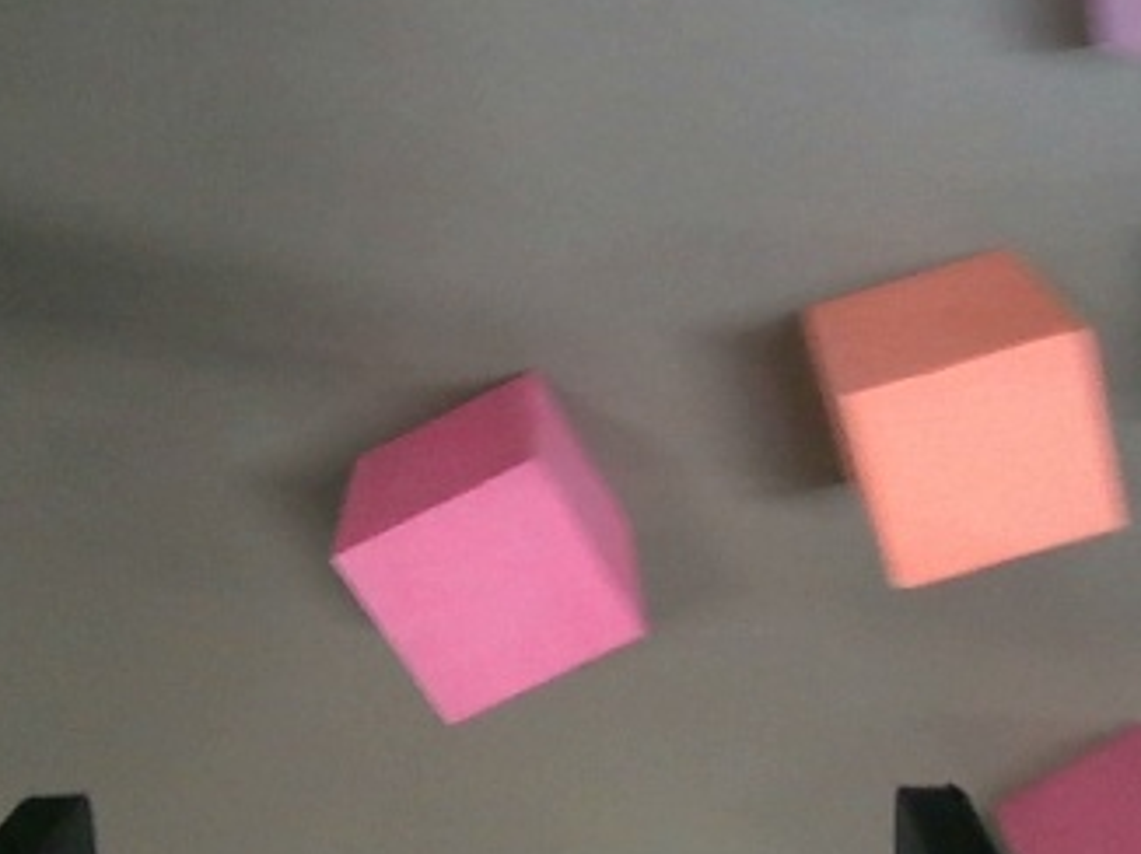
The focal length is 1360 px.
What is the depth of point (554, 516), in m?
0.336
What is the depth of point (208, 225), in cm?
36.8
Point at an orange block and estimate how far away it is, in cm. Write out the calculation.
Location: (957, 376)
Opposite edges: (930, 269), (1014, 559)
Span in the image = √((1014 - 930)² + (559 - 269)²) = 302 px
Physical span ≈ 8.0 cm
Distance = focal length × physical span / span in the image = 1360 × 8.0 / 302 = 36.0 cm
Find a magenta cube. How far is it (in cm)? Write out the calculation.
Location: (484, 544)
Opposite edges: (423, 428), (548, 678)
Span in the image = √((548 - 423)² + (678 - 428)²) = 280 px
Physical span ≈ 7.6 cm
Distance = focal length × physical span / span in the image = 1360 × 7.6 / 280 = 36.9 cm
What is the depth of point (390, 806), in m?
0.438
